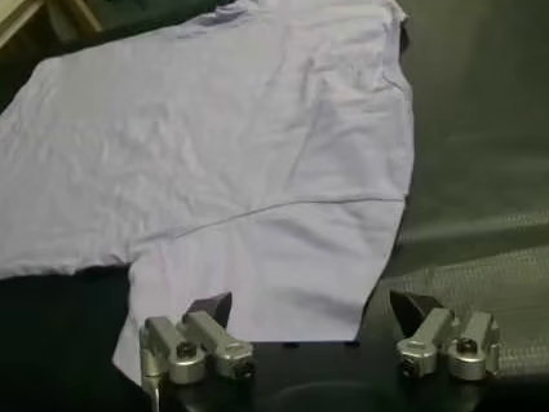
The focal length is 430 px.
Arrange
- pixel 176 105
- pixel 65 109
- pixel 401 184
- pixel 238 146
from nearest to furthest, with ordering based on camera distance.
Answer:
pixel 401 184 → pixel 238 146 → pixel 176 105 → pixel 65 109

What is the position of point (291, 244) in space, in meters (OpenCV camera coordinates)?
(0.012, 0.028, 0.305)

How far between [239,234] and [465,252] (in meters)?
0.16

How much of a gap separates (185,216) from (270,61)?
211mm

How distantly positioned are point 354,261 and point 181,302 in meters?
0.12

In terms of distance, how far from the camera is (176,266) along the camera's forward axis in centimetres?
32.2

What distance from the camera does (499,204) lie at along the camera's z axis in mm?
276

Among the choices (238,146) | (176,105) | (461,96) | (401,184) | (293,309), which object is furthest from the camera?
(176,105)

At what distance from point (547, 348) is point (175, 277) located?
0.783 ft

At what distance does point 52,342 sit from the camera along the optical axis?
1.052 feet

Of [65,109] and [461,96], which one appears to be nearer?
[461,96]

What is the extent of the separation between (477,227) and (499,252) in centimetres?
2.2

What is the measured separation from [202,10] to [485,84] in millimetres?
442

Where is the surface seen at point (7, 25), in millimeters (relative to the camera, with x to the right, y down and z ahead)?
(-674, -456, 1085)

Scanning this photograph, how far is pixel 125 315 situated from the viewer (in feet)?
1.03

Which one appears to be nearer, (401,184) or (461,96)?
(401,184)

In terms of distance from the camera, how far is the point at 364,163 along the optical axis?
333 mm

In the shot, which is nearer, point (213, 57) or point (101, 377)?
point (101, 377)

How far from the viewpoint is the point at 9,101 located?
2.100 feet

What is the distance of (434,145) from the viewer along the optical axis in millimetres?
328

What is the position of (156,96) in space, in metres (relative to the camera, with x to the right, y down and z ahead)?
(-0.133, -0.125, 0.488)

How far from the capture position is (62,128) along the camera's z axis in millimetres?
513

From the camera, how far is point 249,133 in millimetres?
400
